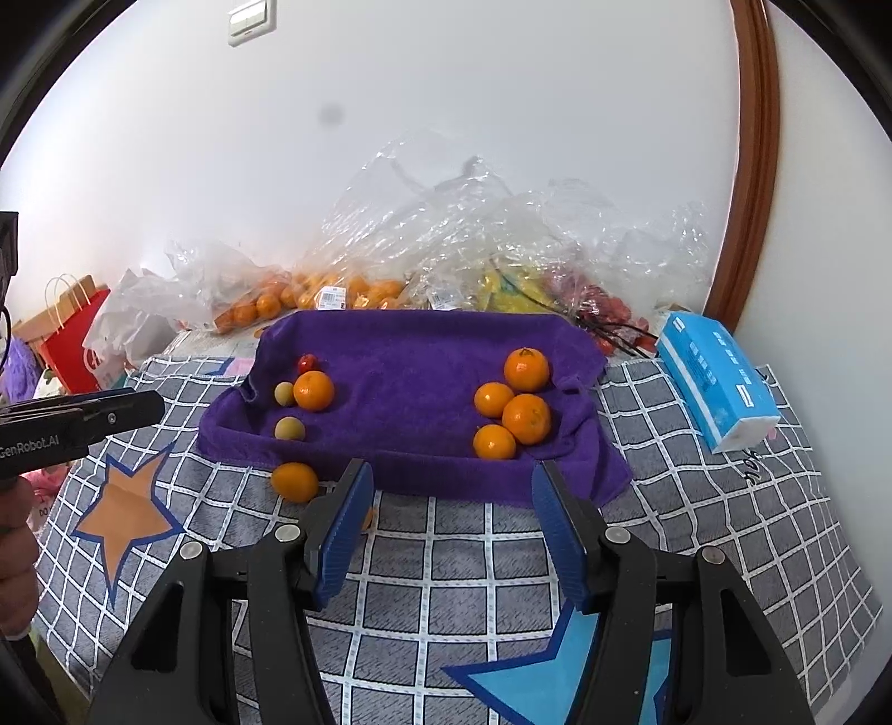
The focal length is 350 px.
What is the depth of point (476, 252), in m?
0.413
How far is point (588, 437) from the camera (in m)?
0.253
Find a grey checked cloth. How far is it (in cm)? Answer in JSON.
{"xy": [447, 582], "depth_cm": 20.1}
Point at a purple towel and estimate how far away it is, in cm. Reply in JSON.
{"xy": [407, 373], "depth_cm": 36.0}
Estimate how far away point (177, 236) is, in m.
0.465
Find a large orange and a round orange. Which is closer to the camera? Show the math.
Large orange: pixel (314, 388), depth ≈ 30.9 cm
Round orange: pixel (524, 416), depth ≈ 27.1 cm
Comparison: 27.1 < 30.9
Closer: round orange
